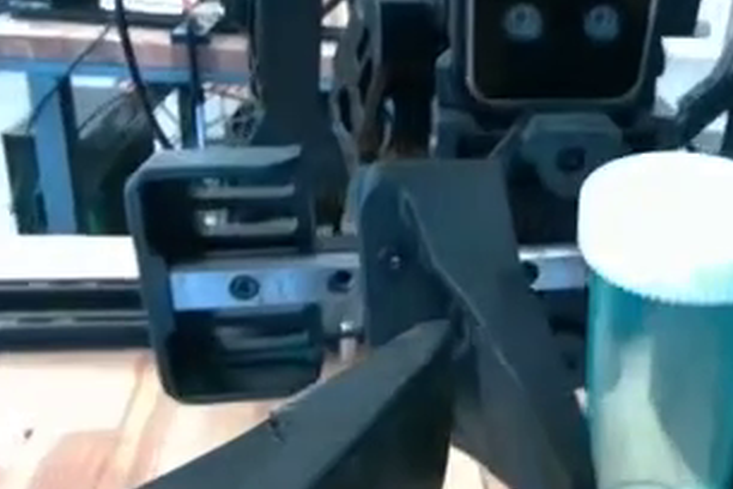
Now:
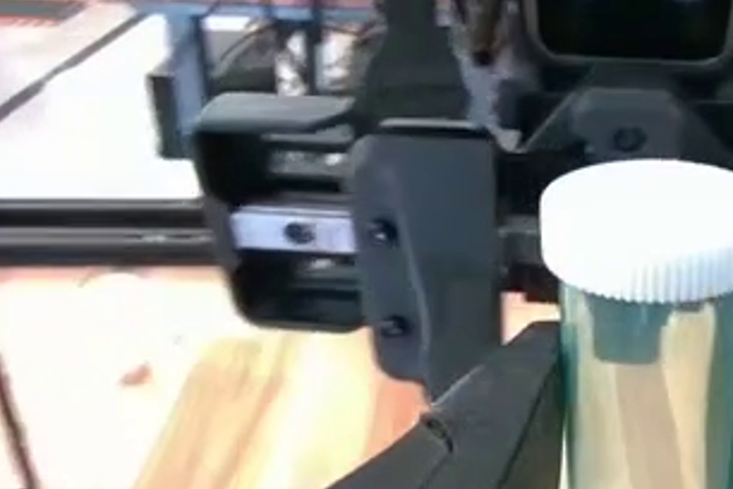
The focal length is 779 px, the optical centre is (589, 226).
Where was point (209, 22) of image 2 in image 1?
[76, 80]
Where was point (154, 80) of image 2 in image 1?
[8, 139]
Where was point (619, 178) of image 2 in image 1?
moved
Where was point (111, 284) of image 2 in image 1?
out of view
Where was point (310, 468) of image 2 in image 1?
out of view
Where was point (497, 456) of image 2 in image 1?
on the gripper
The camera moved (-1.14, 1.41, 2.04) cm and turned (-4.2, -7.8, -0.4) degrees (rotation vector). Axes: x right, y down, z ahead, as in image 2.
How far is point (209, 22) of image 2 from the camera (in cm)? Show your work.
Same point in image 1: (76, 80)
Lens distortion: small
With the camera's turn undone = (76, 80) rotated by (4.2, 7.8, 0.4) degrees = (211, 30)
Disparity in y = 30 - 22 = 8 px, too small to triangulate
Depth ≈ 145.9 cm
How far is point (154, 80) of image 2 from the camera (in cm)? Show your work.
Same point in image 1: (8, 139)
Lens distortion: too large to triangulate
Depth ≈ 179.1 cm
